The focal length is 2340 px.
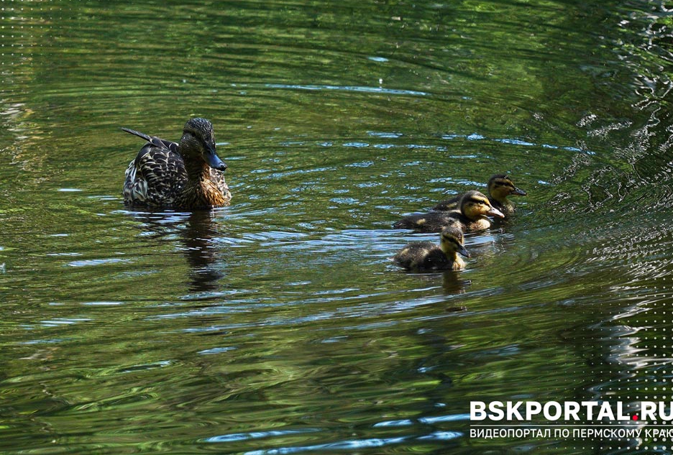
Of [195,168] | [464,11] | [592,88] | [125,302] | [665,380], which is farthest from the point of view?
[464,11]

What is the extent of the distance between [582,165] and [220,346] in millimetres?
8189

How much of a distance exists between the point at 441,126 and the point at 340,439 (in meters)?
12.4

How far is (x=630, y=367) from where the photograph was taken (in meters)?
11.8

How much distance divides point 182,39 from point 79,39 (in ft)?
4.13

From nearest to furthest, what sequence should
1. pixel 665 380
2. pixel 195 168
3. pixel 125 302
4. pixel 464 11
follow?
pixel 665 380, pixel 125 302, pixel 195 168, pixel 464 11

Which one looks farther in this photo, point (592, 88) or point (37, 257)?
point (592, 88)

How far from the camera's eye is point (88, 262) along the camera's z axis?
15.8 m

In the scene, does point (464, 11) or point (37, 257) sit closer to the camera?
point (37, 257)

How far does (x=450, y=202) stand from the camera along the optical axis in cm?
1818

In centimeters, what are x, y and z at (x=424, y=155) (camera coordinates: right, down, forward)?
(79, -64, 2088)

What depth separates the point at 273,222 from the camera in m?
17.8

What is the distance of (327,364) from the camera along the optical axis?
11.9 m

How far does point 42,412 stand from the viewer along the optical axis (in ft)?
35.4

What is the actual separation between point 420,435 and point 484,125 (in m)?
12.5

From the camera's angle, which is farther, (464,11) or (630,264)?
(464,11)

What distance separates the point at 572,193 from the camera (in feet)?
61.7

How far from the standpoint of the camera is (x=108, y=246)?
655 inches

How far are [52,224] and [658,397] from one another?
7290 millimetres

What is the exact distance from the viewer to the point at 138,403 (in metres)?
11.0

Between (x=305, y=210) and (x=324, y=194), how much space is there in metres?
0.75

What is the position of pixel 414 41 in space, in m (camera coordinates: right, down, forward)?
(0.93, -2.22, 27.90)

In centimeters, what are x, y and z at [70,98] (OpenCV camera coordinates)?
(-276, -133, 2420)
